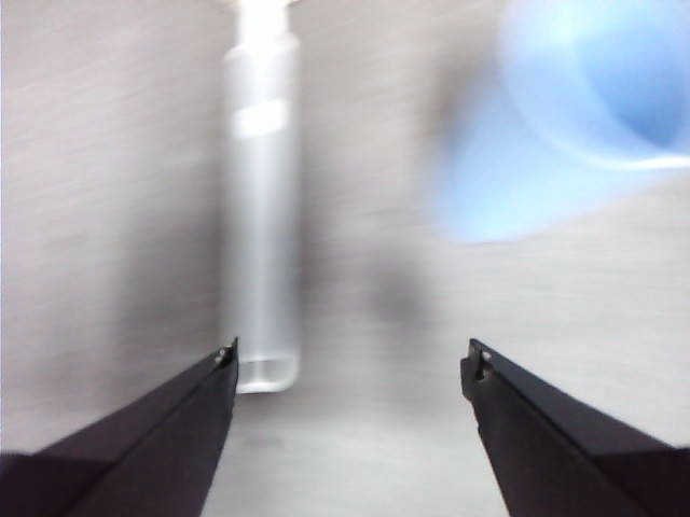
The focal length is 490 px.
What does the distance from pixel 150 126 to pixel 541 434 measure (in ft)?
0.74

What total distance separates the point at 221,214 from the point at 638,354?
0.761ft

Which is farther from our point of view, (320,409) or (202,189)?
(202,189)

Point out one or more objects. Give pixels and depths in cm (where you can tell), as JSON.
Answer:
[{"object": "grey handle", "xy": [259, 214], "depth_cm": 24.0}, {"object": "standing cup", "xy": [582, 119]}]

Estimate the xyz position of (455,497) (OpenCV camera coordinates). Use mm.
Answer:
(46, 107, 220)

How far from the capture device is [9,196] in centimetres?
21.6

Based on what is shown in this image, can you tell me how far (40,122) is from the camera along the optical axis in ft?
0.75

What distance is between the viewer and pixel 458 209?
243 mm

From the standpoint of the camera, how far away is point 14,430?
0.618 ft

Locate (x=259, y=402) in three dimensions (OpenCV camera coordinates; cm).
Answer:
(-4.0, 6.2, 21.2)

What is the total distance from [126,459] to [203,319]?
143 mm

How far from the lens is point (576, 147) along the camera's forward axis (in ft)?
0.53

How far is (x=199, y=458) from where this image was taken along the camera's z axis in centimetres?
10.4

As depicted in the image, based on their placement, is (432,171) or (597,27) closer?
(597,27)

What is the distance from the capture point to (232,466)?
0.662 ft

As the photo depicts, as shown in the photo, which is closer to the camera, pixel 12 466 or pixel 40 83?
pixel 12 466

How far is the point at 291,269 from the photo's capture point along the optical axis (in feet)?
0.77

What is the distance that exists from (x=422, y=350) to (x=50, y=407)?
15.9 centimetres
